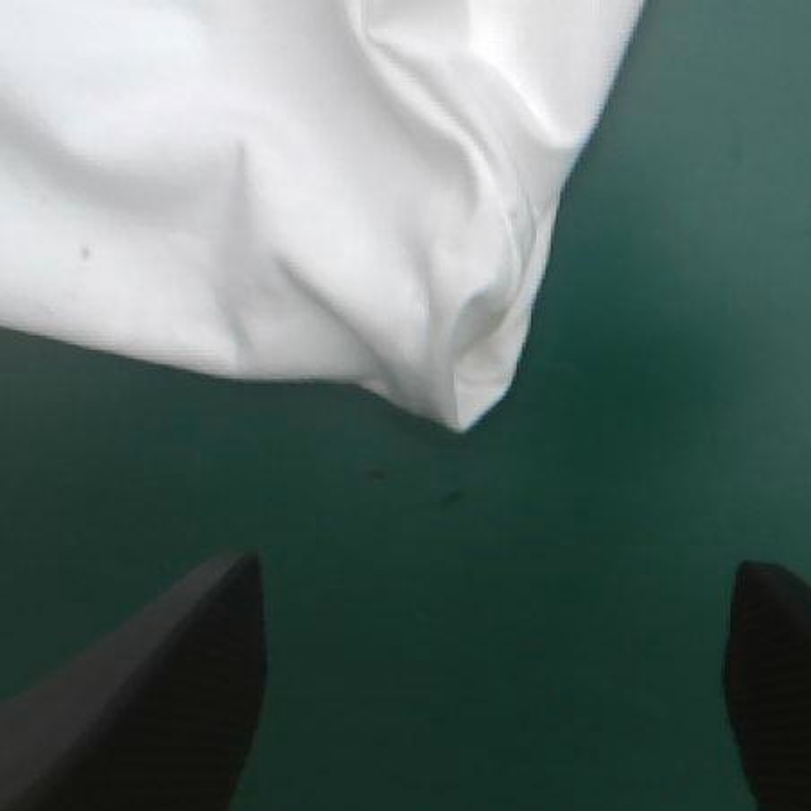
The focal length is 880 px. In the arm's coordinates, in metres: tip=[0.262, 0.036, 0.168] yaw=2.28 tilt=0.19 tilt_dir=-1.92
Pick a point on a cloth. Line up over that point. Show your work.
Cloth: at (255, 189)
Going straight down, the gripper lands at: (527, 453)
Offset right in the picture ≈ -0.057 m
Offset up in the picture ≈ 0.059 m
Picture right, in the arm's axes = (cos(yaw), sin(yaw)) = (cos(2.28), sin(2.28)) = (-0.651, 0.759)
Picture up, in the arm's axes = (-sin(yaw), cos(yaw)) = (-0.759, -0.651)
Move = offset right × picture right + offset up × picture up = -0.057 × (-0.651, 0.759) + 0.059 × (-0.759, -0.651) = (-0.008, -0.082) m
Target = tip + move = (0.262, 0.036) + (-0.008, -0.082) = (0.254, -0.046) m
Distance to move = √((-0.008)² + (-0.082)²) = 0.082 m
Lined up to begin with (within 0.02 m)? 0.082 ≥ 0.02, so no
